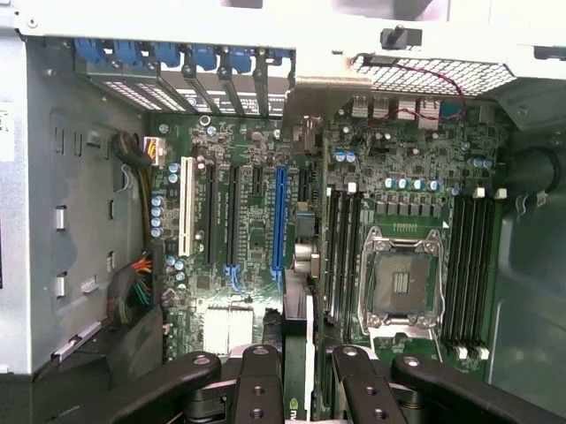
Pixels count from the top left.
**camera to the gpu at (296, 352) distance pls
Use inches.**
roughly 4.9 inches

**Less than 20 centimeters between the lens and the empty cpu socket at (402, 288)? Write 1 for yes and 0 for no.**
0

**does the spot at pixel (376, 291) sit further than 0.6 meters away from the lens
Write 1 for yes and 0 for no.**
0

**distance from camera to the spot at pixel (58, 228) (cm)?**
roughly 19.1 centimeters

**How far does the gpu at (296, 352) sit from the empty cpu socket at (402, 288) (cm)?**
roughly 22.8 centimeters

